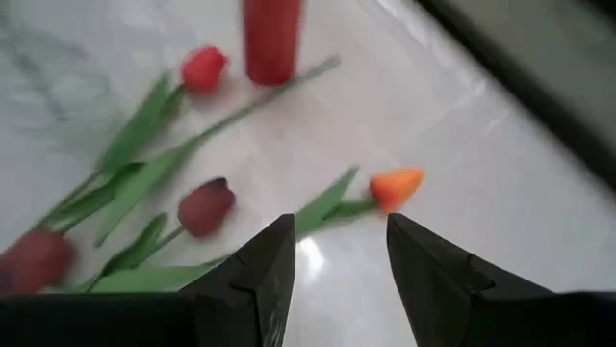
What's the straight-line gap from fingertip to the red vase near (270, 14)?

About 197 millimetres from the red vase.

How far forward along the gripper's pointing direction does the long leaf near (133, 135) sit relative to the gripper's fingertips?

162 millimetres along the approach axis.

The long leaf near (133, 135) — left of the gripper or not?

Yep.

